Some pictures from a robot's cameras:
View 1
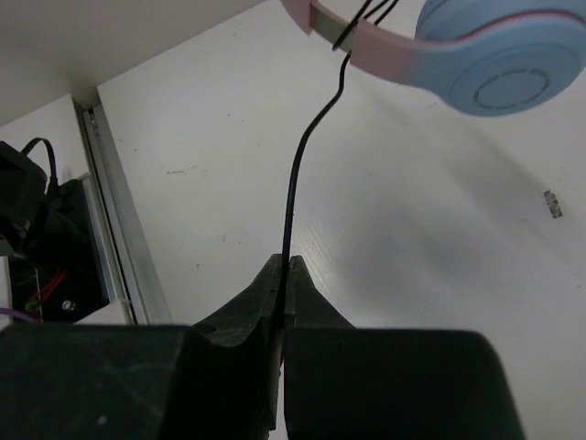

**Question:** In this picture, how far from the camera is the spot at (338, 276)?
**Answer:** ~353 millimeters

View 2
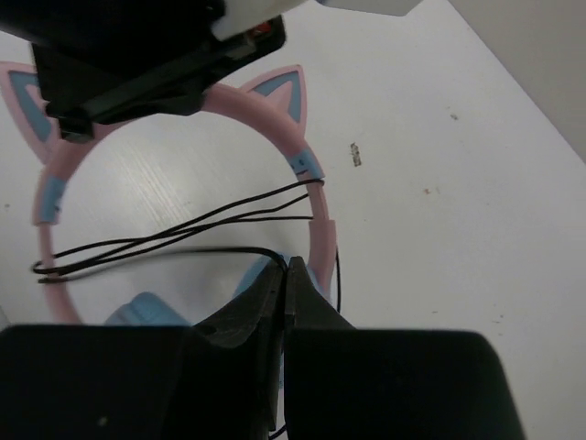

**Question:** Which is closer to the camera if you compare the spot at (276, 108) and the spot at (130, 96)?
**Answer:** the spot at (130, 96)

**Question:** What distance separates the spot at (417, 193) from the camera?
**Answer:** ~445 millimeters

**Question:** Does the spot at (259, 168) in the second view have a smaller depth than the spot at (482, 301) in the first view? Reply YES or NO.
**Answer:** NO

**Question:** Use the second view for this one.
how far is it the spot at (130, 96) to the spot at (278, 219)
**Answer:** ~263 millimeters

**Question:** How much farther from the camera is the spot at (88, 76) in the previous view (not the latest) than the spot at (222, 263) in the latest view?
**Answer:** 207 millimeters

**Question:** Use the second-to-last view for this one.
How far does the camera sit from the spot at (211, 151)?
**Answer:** ~466 millimeters

